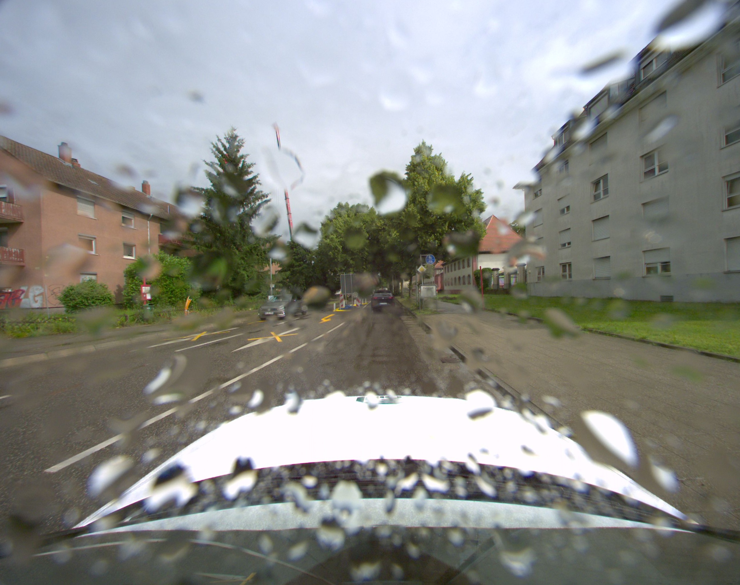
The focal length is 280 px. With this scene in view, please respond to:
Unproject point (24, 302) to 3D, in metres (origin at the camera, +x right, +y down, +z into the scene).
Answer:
(-22.98, 0.78, 18.16)

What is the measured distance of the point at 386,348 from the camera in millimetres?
7303

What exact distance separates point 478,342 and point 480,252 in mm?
41231

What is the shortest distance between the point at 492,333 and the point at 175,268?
2448 cm

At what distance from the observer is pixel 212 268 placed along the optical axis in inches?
1094

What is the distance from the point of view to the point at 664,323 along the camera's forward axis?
7.94 metres

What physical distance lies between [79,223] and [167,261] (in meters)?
5.85

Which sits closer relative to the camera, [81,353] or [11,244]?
[81,353]

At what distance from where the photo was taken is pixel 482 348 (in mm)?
6695

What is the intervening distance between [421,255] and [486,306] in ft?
17.2

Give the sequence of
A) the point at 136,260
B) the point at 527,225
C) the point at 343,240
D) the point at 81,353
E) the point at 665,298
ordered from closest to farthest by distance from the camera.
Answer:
the point at 81,353
the point at 665,298
the point at 136,260
the point at 527,225
the point at 343,240

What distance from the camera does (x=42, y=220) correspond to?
715 inches

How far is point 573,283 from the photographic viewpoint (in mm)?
22039

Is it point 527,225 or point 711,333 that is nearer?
point 711,333

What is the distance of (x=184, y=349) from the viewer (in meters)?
7.41

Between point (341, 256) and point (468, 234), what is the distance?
2385cm

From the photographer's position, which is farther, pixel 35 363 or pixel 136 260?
pixel 136 260

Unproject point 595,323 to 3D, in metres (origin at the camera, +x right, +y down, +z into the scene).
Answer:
(6.96, 1.01, 8.73)

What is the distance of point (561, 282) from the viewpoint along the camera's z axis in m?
23.4

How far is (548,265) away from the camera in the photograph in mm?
25232

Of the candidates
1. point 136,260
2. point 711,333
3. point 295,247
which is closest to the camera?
point 711,333

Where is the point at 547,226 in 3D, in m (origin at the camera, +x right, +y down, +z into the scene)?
(15.68, -5.74, 25.18)

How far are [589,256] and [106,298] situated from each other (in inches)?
1316
